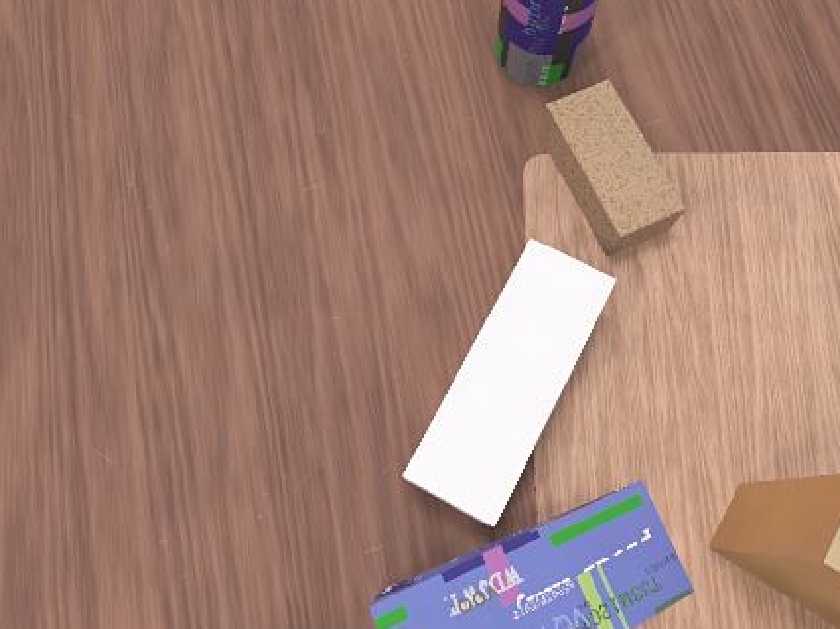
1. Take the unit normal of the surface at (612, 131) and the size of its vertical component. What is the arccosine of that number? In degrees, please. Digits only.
0
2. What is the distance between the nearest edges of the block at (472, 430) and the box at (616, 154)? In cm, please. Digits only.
2.9
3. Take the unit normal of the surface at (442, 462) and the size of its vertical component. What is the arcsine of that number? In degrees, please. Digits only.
90
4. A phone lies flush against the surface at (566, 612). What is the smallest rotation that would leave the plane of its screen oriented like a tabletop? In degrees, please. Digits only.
22
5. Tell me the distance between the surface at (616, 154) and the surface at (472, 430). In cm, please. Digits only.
17.0
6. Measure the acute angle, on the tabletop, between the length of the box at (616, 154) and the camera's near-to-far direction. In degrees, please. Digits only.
19
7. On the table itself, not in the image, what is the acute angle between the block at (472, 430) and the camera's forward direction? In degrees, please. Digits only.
33
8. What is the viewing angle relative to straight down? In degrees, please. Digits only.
17
